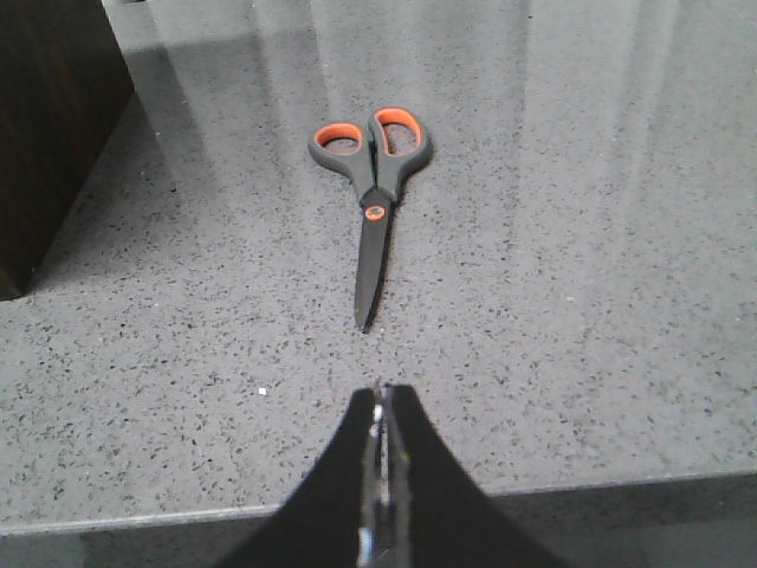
Could you estimate how far the scissors near (376, 170) is from the fingertips of the gripper? Tell me briefly.
Answer: Distance from the claw tips to the scissors near (376, 170) is estimated at 10.2 in.
